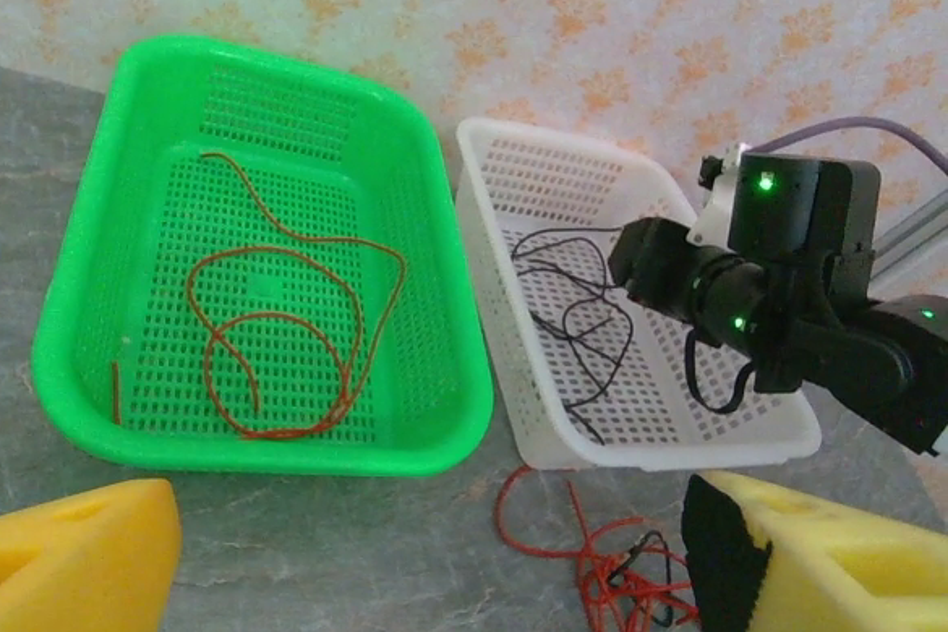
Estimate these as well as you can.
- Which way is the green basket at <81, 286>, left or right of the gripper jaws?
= left
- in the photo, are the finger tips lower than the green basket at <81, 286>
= yes
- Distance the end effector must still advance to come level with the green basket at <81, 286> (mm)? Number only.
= 243
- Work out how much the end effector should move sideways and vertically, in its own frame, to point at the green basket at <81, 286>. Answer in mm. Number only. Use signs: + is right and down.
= -195, 90
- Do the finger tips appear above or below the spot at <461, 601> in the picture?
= above
